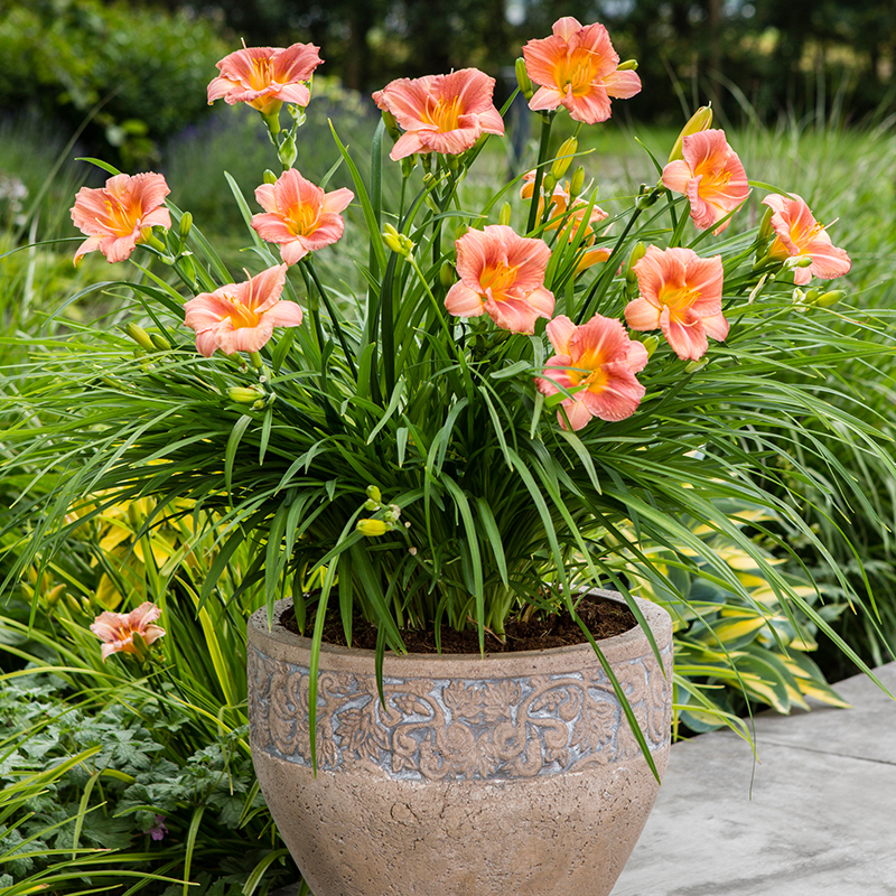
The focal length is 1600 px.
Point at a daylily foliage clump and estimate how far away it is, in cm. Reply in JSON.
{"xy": [462, 353], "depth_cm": 131.3}
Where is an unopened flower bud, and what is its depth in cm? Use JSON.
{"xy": [690, 129], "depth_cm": 132.4}
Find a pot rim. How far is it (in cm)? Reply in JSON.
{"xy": [442, 662], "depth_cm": 131.5}
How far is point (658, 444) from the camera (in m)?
1.374
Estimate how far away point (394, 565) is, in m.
1.398
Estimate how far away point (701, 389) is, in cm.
134.5
